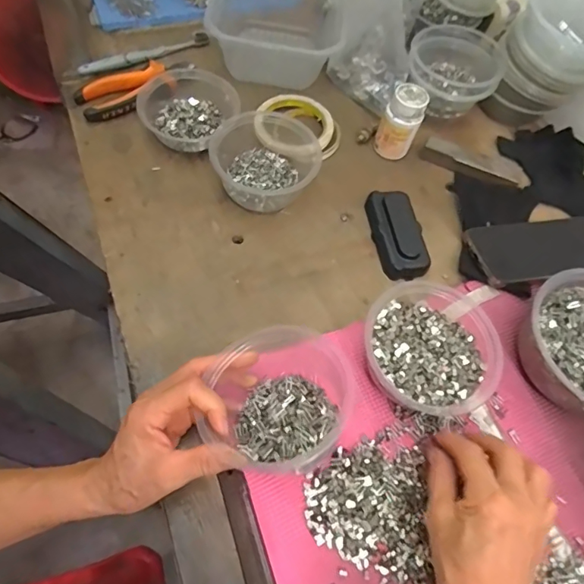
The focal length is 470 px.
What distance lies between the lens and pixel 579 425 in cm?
45.7

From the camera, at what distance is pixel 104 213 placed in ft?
1.640

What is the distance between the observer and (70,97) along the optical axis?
1.810 ft

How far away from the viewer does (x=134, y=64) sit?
58.4 cm

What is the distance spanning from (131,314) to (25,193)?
1025 mm

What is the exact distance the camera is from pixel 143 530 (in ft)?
3.245

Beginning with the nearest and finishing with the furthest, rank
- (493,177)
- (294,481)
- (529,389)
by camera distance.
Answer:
(294,481)
(529,389)
(493,177)

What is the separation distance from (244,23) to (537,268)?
19.14 inches

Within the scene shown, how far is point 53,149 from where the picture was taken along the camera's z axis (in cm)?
135.2

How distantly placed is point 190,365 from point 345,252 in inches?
8.67

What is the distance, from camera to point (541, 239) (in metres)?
0.538

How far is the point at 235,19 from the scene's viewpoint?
0.609 metres

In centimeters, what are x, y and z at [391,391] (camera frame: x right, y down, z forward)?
(8.1, 8.0, 39.0)

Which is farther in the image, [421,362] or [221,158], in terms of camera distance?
[221,158]

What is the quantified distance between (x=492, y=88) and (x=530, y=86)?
0.053m

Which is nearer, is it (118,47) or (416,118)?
(416,118)

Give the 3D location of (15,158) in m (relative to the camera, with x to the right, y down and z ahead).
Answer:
(-0.788, -0.382, 1.300)

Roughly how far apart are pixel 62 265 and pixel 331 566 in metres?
0.682

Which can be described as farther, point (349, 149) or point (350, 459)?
point (349, 149)

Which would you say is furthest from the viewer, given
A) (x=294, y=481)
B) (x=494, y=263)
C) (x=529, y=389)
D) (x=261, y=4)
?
(x=261, y=4)

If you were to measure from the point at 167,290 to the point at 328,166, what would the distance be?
0.801 ft

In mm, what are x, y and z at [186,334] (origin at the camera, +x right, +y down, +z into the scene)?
(-101, 40, 450)

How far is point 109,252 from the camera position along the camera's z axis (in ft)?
1.549
